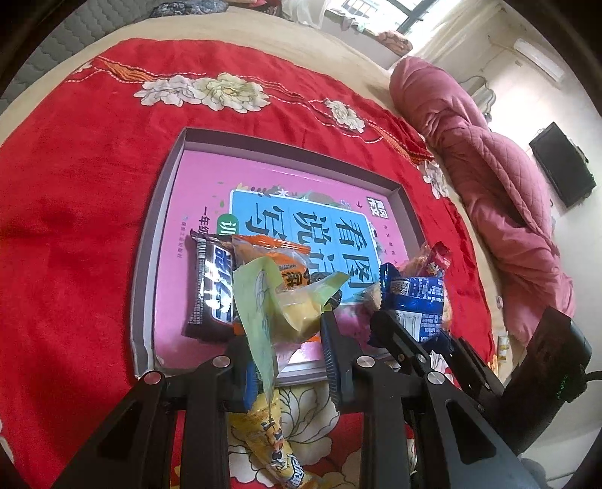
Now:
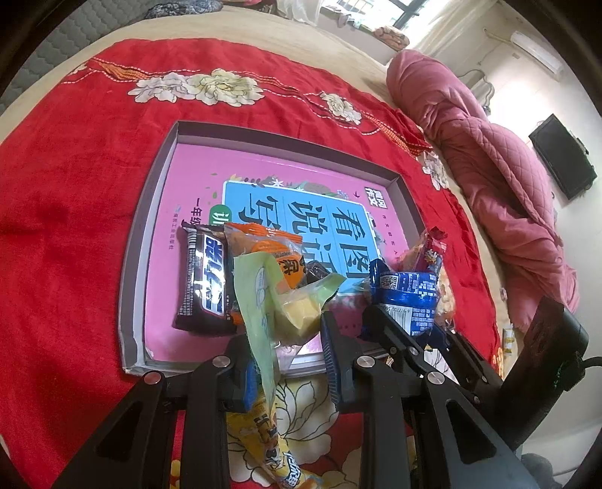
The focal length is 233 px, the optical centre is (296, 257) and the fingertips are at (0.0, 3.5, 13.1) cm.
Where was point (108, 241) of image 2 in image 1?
[118, 249]
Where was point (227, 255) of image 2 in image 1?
[235, 265]
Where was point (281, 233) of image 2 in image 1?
[287, 243]
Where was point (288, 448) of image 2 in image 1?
[291, 450]
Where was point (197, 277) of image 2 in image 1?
[206, 286]
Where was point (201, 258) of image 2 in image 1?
[211, 269]
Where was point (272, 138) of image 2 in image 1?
[278, 147]
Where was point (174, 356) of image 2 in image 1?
[183, 363]
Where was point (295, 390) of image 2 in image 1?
[298, 395]
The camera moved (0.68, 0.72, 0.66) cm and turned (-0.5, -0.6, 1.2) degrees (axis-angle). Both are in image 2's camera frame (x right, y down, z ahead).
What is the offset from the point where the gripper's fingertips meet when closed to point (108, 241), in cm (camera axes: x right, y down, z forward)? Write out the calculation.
In image 1: (118, 249)
Lens distortion: too large to triangulate
Estimated depth ≈ 13.7 cm
Right of the camera ≈ -14.6 cm
Down from the camera ≈ -1.2 cm
From the fingertips = (right, down, depth) - fingertips = (-14.6, -1.2, 13.7) - (0.0, 3.5, 13.1) = (-14.6, -4.7, 0.6) cm
Would the fingertips close on that exact spot? no
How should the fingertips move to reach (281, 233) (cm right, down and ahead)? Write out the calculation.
In image 1: (287, 243)
Lens distortion: small
Without the rotation = (287, 243) rotated by (0.5, 0.6, -1.2) degrees = (289, 241)
Shift in x = 289 - 281 = 8 px, too small to triangulate
Estimated depth ≈ 18.4 cm
Right of the camera = (x - centre x) × depth / focal length = (281 - 296) × 18.4 / 233 = -1.2 cm
Down from the camera = (y - centre y) × depth / focal length = (233 - 257) × 18.4 / 233 = -1.9 cm
From the fingertips = (right, down, depth) - fingertips = (-1.2, -1.9, 18.4) - (0.0, 3.5, 13.1) = (-1.2, -5.4, 5.3) cm
Would the fingertips close on that exact spot? no
